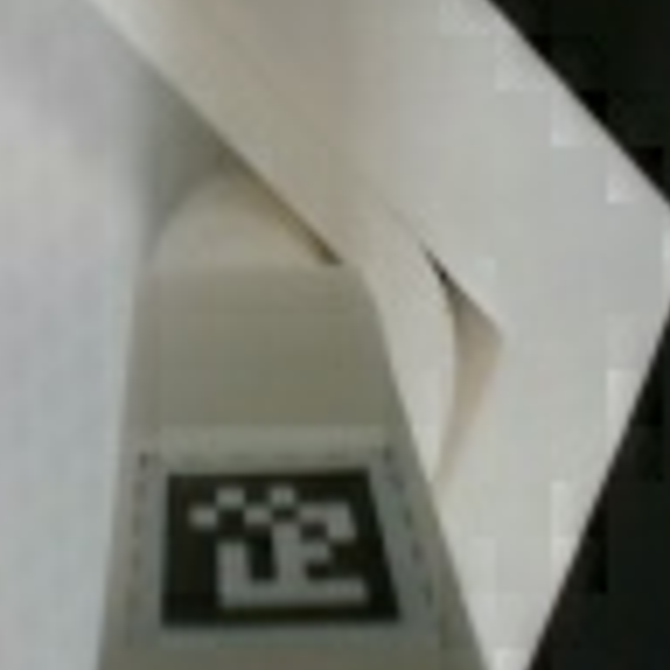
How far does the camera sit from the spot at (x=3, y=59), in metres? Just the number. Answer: 0.172
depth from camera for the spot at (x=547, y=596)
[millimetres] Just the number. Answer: 171
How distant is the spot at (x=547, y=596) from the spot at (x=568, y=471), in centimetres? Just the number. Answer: 1.2
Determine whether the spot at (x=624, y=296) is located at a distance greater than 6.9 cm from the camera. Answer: yes
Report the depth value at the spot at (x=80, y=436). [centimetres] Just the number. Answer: 18.3
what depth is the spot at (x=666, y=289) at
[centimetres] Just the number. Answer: 16.6
